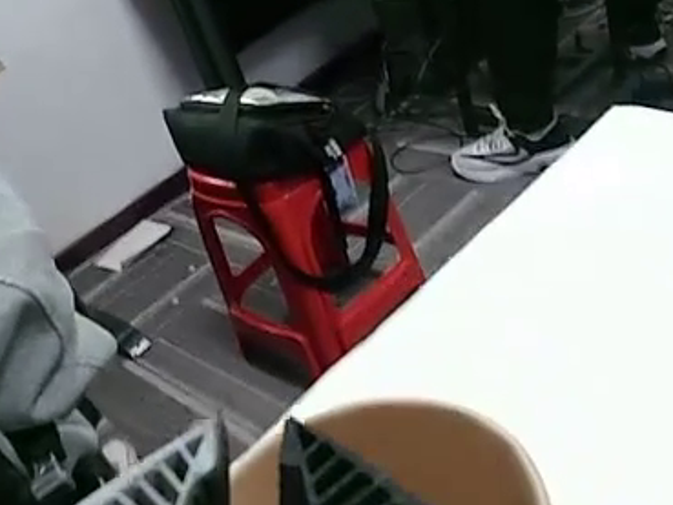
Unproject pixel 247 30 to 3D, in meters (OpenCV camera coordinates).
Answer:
(-0.243, -0.601, 2.248)

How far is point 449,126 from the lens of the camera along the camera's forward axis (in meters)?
2.275

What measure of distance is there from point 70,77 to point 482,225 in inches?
44.65

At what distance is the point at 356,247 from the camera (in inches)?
66.50

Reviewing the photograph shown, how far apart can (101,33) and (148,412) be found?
1.089m

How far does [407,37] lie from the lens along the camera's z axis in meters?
2.389

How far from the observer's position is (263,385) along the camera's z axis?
5.171ft

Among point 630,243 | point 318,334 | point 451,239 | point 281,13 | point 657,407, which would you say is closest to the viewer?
point 657,407

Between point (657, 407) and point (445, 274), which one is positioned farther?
point (445, 274)

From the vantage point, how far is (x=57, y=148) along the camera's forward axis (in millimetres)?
2173

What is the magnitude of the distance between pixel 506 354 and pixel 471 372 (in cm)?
2.1

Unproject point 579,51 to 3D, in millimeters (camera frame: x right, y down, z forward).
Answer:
(652, -540, 2320)

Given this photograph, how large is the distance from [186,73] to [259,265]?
89.9 cm

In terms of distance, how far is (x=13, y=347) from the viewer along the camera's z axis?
631mm

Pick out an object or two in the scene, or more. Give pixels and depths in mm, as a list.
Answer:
- paper cup (458, 480): 177 mm

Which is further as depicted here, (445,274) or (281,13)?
(281,13)

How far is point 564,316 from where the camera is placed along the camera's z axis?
1.498 feet

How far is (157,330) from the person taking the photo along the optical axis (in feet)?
6.051
